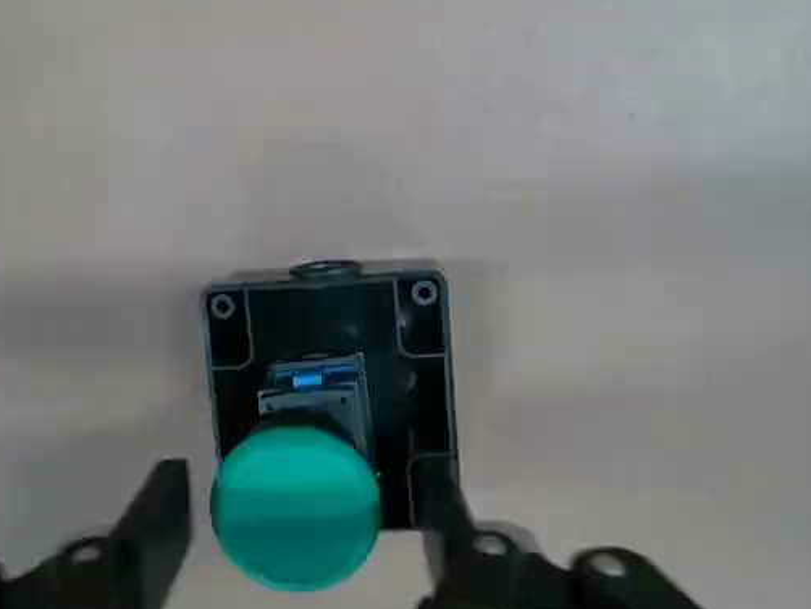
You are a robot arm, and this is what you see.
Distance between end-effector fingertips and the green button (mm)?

23

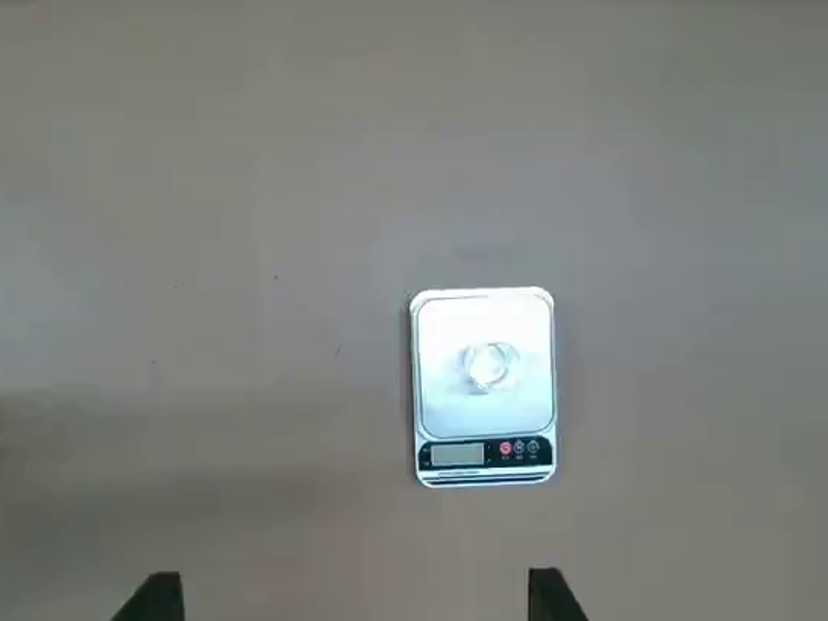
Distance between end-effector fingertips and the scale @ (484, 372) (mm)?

449

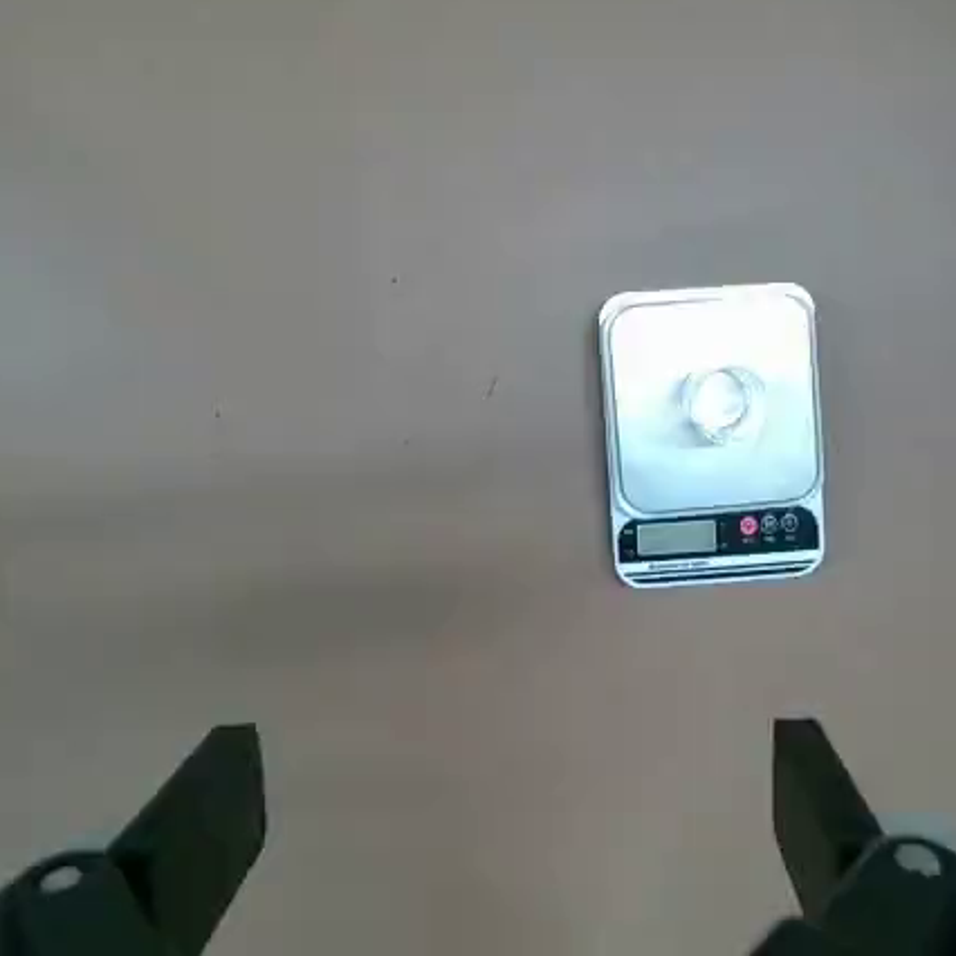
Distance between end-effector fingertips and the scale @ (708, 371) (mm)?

445

